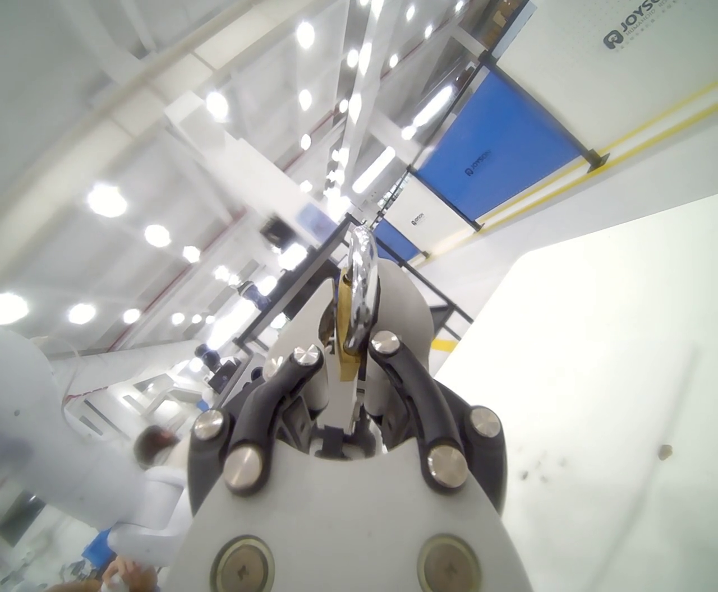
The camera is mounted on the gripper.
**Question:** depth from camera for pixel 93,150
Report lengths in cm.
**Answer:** about 240.9 centimetres

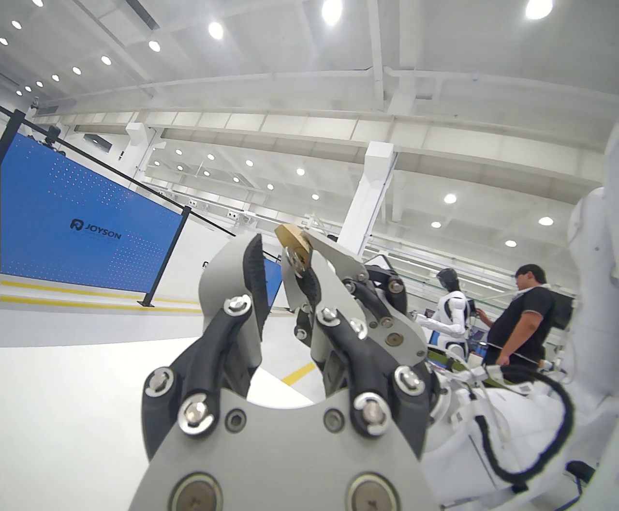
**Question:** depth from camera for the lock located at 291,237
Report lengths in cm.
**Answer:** about 15.4 centimetres

